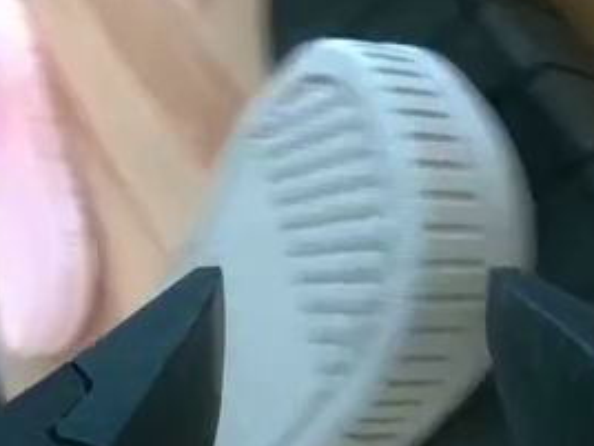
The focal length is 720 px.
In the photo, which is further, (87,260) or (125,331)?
(87,260)

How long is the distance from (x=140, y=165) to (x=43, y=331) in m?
0.099

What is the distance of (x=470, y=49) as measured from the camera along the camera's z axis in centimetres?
16.5

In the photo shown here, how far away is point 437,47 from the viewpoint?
0.174 metres

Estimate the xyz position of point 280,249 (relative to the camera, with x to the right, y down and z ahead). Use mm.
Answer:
(-4, 6, 158)

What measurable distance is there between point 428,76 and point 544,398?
0.244 ft

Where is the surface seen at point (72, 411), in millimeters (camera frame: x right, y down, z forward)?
(-20, 16, 64)

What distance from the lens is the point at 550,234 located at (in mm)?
142

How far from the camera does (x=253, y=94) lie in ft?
0.961

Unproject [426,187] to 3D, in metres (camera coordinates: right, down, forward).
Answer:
(0.023, -0.006, 0.128)

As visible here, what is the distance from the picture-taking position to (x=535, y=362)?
0.298 feet

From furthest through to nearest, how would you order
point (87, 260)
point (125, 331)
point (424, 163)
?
point (87, 260) > point (424, 163) > point (125, 331)

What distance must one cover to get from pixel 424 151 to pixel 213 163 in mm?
190

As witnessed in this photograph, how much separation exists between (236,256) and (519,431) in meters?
0.088

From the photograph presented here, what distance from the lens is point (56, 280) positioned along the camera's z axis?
14.31 inches

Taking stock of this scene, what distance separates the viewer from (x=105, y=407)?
0.213 feet

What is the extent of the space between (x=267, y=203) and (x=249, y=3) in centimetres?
15.8

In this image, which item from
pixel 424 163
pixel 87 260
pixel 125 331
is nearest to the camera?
pixel 125 331

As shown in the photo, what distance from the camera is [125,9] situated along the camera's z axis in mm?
356

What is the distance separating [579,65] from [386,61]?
44mm

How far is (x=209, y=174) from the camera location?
314 millimetres
